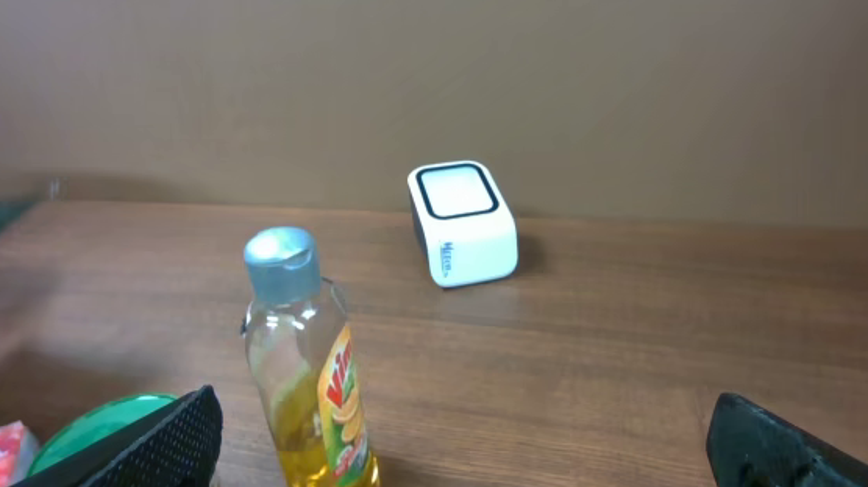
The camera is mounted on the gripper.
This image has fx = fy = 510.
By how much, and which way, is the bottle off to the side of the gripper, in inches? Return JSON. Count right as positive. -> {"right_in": -3.0}
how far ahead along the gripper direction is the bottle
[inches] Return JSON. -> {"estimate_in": 4.5}
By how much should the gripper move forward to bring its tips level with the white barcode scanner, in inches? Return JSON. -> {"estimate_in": 14.6}
